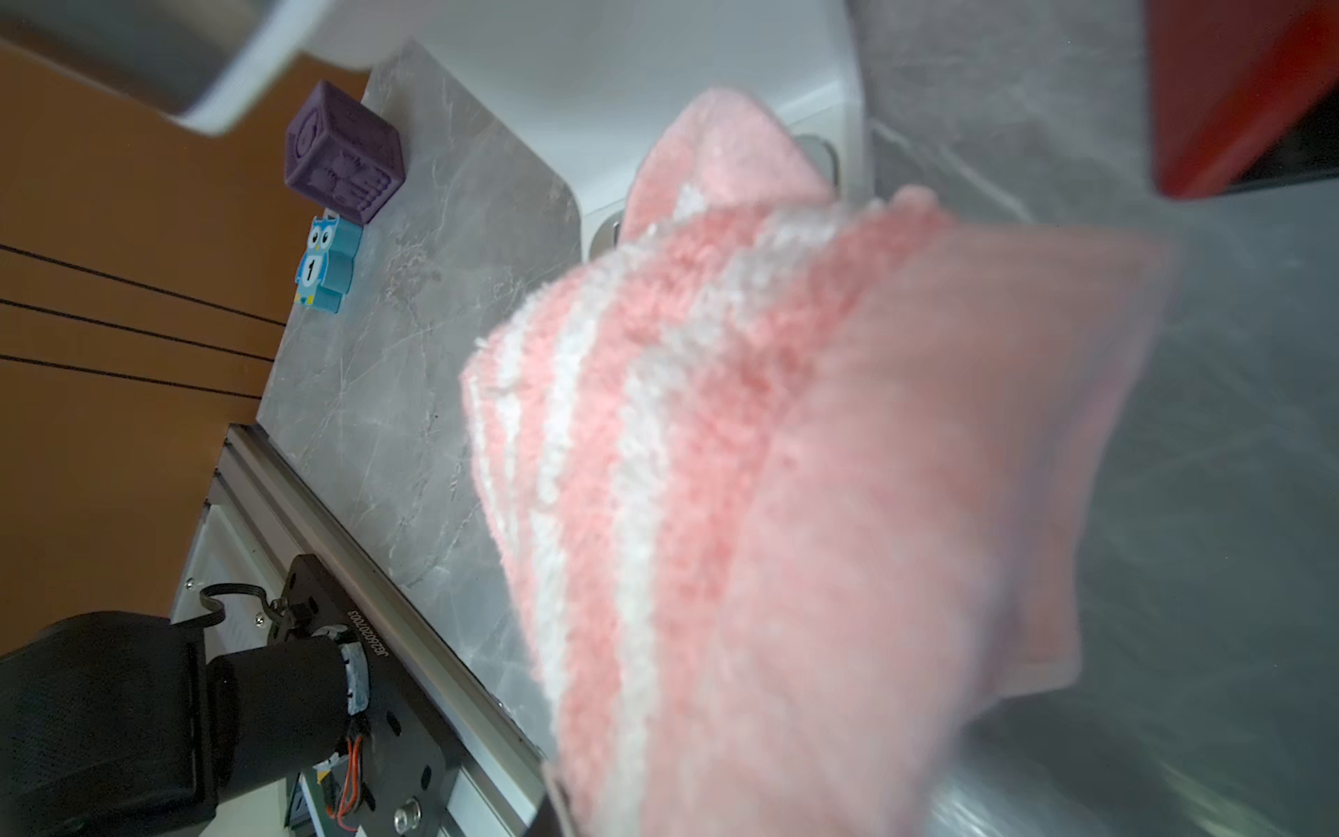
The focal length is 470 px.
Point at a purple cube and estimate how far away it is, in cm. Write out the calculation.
Position in the image: (341, 149)
Edge pixels: (314, 200), (373, 113)
Apparent span = sqrt((373 - 314)**2 + (200 - 113)**2) = 105 px
Real span ~ 7.4 cm
Depth = focal length * real span / apparent span = 470 * 7.4 / 105 = 33.1 cm
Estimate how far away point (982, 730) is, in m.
0.131
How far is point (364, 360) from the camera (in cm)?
34.4
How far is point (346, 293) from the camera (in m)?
0.374
